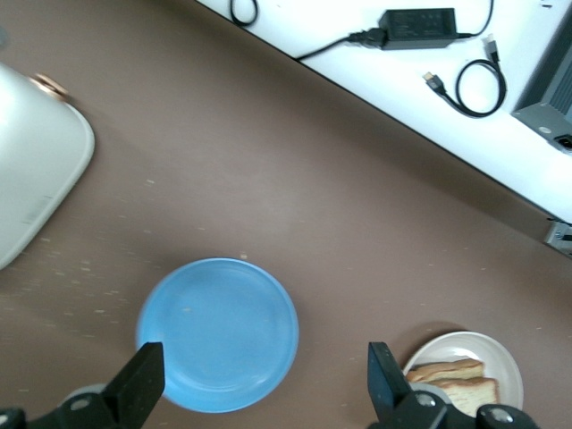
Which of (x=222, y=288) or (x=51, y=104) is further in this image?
(x=222, y=288)

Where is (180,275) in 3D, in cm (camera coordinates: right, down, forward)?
(-13.8, 7.2, 43.6)

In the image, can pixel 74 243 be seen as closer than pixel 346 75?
Yes

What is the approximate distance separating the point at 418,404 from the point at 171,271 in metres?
0.40

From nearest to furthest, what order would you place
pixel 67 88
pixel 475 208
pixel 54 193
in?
pixel 54 193 → pixel 67 88 → pixel 475 208

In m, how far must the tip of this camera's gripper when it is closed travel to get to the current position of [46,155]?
0.31

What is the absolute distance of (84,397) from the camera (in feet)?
0.34

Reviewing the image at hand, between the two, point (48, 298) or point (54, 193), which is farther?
point (48, 298)

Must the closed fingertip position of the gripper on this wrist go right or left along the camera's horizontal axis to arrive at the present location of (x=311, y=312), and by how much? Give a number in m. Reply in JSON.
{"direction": "right", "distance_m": 0.042}

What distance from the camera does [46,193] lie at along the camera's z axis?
38.2 cm

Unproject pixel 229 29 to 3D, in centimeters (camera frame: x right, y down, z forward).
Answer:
(-8.0, -25.3, 46.2)

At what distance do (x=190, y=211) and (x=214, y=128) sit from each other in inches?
4.53

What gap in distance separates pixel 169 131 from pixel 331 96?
0.23m

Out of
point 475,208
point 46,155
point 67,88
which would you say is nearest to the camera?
point 46,155

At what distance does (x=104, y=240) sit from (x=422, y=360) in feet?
1.54

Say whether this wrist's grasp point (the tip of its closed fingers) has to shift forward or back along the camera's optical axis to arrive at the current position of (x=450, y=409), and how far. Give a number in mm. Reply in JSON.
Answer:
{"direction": "back", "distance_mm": 64}

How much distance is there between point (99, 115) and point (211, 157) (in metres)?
0.15

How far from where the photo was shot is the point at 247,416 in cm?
47.2

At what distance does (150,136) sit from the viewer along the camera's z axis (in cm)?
44.7

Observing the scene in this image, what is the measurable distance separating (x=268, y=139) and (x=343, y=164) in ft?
0.36

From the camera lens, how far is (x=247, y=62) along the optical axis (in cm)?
46.6

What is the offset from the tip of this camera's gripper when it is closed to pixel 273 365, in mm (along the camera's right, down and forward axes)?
(-11, 135, 297)

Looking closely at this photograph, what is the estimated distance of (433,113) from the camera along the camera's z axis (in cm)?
51.0

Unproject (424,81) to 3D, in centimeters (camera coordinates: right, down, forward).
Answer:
(19.9, -20.1, 50.7)

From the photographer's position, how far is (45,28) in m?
0.43

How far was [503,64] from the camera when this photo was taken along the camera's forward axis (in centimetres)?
52.5

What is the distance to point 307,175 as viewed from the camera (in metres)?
0.48
